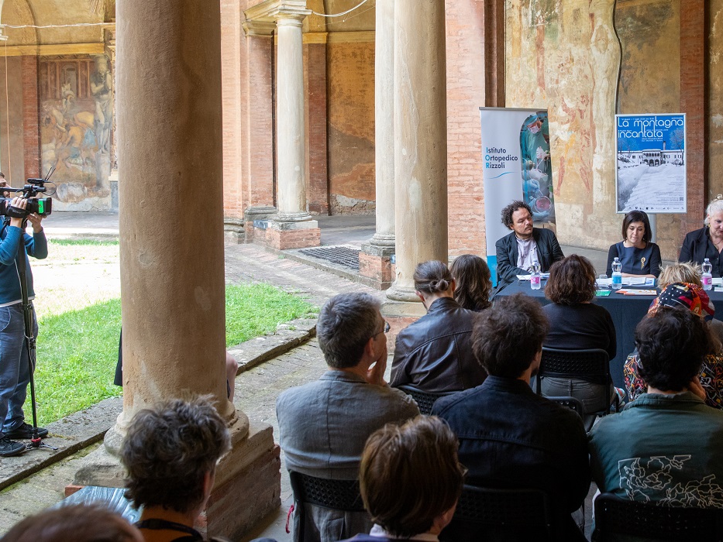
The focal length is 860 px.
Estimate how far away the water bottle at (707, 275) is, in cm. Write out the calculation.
Edge pixels: (707, 257), (707, 290)
Physical size ≈ 23.2 cm
Size in the image = 290 - 257 = 33 px
Distance = focal length * physical size / size in the image = 860 * 23.2 / 33 = 604.6 cm
